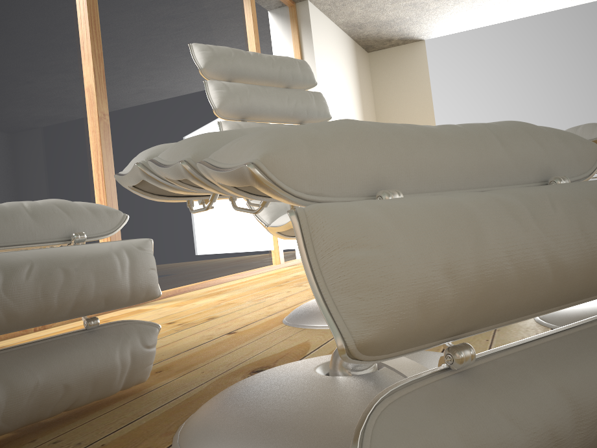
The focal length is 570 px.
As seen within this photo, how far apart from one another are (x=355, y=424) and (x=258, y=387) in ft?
0.71

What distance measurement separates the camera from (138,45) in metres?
3.16

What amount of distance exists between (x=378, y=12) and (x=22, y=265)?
223 inches

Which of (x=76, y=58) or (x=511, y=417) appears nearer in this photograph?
(x=511, y=417)

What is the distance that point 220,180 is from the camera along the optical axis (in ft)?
1.89

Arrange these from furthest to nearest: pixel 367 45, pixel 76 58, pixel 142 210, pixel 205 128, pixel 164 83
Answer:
pixel 367 45 → pixel 205 128 → pixel 164 83 → pixel 142 210 → pixel 76 58

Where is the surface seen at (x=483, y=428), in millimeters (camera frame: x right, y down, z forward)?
(148, 162, 462)

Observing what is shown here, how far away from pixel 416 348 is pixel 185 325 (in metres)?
1.61

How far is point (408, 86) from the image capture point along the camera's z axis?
7168 mm

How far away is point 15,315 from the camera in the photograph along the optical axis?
0.89 meters

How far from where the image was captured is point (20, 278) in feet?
2.94

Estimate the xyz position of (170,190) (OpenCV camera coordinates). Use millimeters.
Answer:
(-180, -47, 811)

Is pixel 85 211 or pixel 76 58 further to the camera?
pixel 76 58

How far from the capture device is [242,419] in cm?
77

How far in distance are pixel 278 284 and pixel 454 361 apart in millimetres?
2649

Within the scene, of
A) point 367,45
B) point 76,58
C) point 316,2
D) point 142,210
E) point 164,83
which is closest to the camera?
point 76,58

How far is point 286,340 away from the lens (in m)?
1.51

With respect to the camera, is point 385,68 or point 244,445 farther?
point 385,68

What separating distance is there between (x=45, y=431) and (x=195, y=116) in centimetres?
285

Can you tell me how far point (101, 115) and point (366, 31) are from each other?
442 centimetres

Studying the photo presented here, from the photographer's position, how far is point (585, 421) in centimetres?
52

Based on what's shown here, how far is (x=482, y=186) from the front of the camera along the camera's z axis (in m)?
0.66

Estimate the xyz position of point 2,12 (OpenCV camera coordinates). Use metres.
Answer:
(-1.21, -0.87, 2.35)
